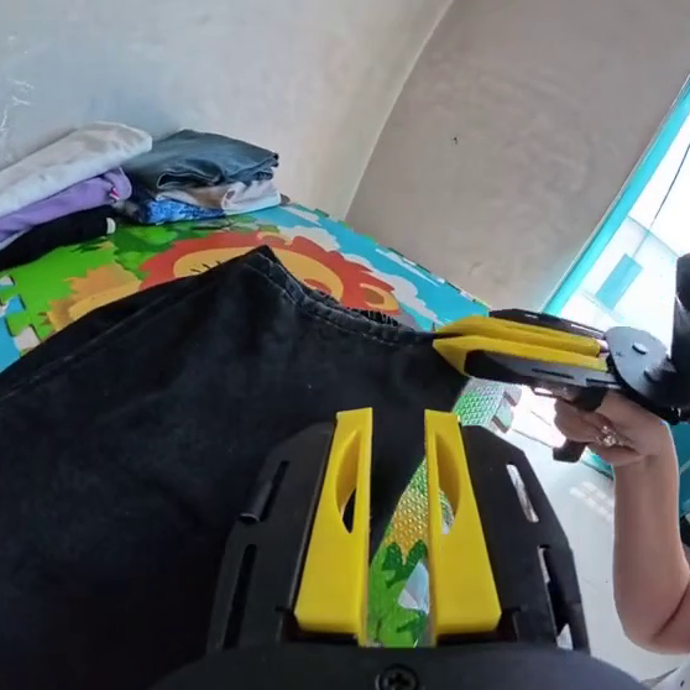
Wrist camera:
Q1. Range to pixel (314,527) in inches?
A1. Depth: 2.9 inches.

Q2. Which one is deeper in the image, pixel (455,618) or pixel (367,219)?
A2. The more distant is pixel (367,219).

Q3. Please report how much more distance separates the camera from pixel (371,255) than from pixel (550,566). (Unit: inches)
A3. Around 28.2 inches, I think.

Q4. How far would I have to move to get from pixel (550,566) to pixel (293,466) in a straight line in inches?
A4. Estimated: 2.8 inches.

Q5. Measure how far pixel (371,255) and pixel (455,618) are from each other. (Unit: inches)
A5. The distance is about 30.2 inches.

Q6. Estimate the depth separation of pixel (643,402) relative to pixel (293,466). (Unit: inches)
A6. By about 2.6 inches.

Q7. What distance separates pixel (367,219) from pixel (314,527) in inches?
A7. roughly 74.4 inches

